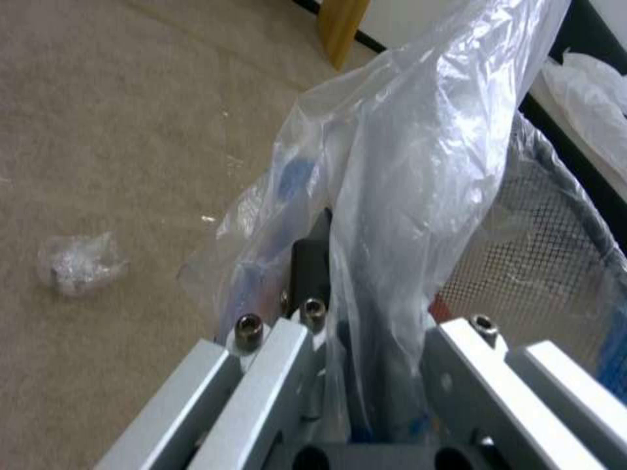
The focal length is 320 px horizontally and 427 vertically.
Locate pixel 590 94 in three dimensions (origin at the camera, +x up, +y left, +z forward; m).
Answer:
(0.647, -1.751, 1.995)

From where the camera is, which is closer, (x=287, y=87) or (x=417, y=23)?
(x=287, y=87)

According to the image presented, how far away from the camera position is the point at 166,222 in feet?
2.012

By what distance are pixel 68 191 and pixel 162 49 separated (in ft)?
1.601

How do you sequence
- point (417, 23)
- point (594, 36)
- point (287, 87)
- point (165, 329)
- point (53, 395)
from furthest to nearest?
point (594, 36), point (417, 23), point (287, 87), point (165, 329), point (53, 395)

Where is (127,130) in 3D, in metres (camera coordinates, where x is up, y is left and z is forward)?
(0.165, 0.401, 0.684)

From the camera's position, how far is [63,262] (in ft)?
1.436

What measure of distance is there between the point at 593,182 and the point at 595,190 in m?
0.045

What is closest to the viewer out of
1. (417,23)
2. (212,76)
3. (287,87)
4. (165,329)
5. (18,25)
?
(165,329)

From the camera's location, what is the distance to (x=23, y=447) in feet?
1.202

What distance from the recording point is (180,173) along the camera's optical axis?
69.6cm

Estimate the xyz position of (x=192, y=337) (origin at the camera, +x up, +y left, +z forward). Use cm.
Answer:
(-13.1, 20.0, 52.8)

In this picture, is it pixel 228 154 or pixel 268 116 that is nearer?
pixel 228 154

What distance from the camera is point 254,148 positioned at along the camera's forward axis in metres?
0.873

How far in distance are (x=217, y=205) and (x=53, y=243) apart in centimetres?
30.1

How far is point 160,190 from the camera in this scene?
0.646 m

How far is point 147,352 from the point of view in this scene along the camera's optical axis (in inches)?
18.97

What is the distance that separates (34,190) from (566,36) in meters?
2.925

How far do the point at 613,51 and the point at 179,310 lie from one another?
316.4 centimetres

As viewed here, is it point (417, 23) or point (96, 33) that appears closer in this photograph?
point (96, 33)

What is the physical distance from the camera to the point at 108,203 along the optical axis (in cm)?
57.3

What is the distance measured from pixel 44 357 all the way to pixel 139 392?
122 millimetres

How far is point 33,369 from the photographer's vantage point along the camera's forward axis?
0.405m
